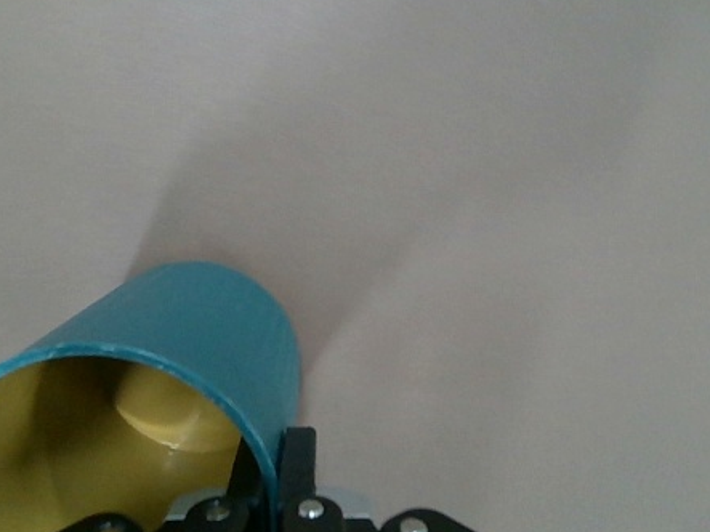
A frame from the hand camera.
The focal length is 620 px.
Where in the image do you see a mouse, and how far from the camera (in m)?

Not in this picture

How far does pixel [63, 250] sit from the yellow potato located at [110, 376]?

Yellow potato not visible

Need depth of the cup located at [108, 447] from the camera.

0.193 m

